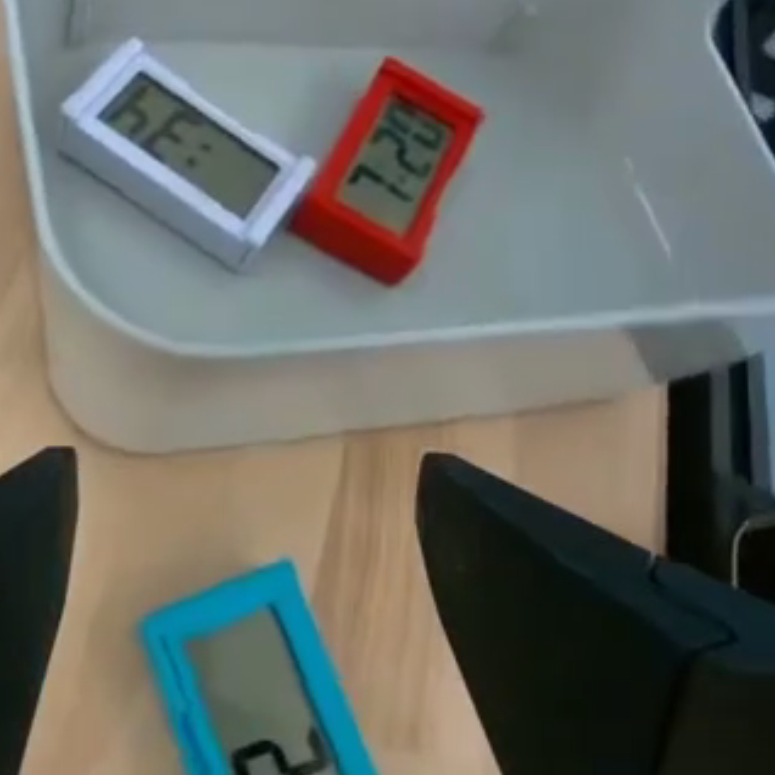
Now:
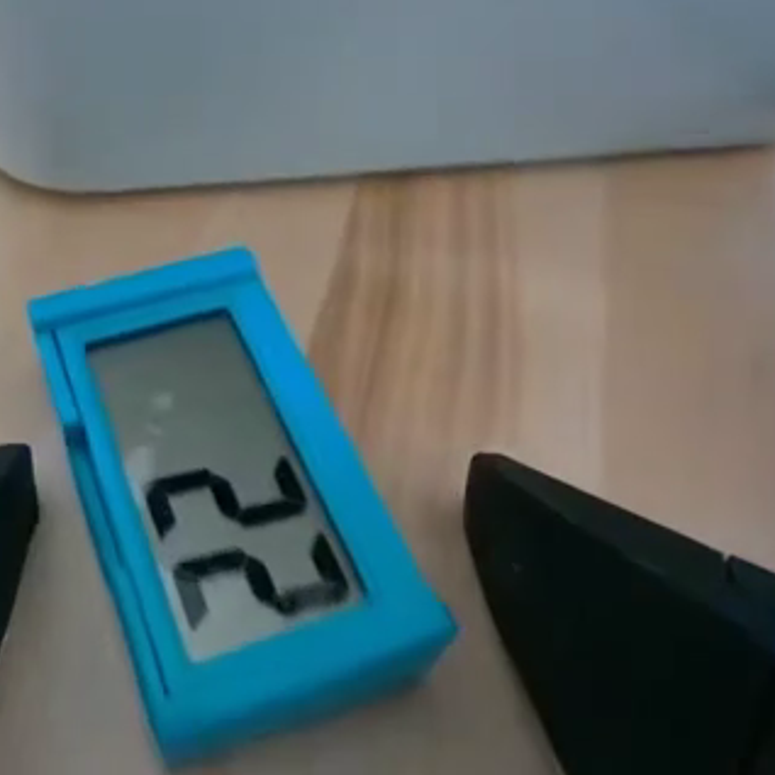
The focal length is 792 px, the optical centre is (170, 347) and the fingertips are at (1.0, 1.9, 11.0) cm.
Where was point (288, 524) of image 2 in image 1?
out of view
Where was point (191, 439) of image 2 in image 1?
[255, 714]
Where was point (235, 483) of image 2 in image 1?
[285, 750]
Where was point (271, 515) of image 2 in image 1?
[307, 770]
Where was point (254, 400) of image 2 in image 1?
[293, 682]
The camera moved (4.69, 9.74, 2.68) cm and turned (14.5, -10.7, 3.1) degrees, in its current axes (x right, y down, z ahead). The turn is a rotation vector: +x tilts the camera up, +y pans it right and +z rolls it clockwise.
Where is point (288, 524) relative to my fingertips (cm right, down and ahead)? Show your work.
Match in image 1: out of view, so can't triangulate
Estimated depth ≈ 9.5 cm
Right of the camera = (x − centre x) × depth ÷ focal length = (288 − 170) × 9.5 ÷ 792 = 1.4 cm
Down from the camera = (y − centre y) × depth ÷ focal length = (524 − 347) × 9.5 ÷ 792 = 2.1 cm
From the fingertips = (right, down, depth) − fingertips = (1.4, 2.1, 9.5) − (1.0, 1.9, 11.0) = (0.4, 0.2, -1.5) cm
Would closing now pinch that exact spot? yes
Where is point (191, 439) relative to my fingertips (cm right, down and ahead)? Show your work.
Match in image 1: (255, 714)
Lens distortion: small
With the camera's turn undone = (255, 714) rotated by (-14.5, 10.7, -3.1) degrees = (471, 1012)
Disparity in y = 1012 − 439 = 573 px
Pixels from centre = 1012 − 347 = 665 px
Depth = (focal length × move down − pixels from centre × move ahead) ÷ disparity = (792 × 9.74 − 665 × 2.68) ÷ 573 = (7714.08 − 1782.2) ÷ 573 = 5931.88 ÷ 573 = 10.4 cm
Right of the camera = (x − centre x) × depth ÷ focal length = (191 − 170) × 10.4 ÷ 792 = 0.3 cm
Down from the camera = (y − centre y) × depth ÷ focal length = (439 − 347) × 10.4 ÷ 792 = 1.2 cm
From the fingertips = (right, down, depth) − fingertips = (0.3, 1.2, 10.4) − (1.0, 1.9, 11.0) = (-0.7, -0.7, -0.6) cm
Would closing now pinch that exact spot? yes
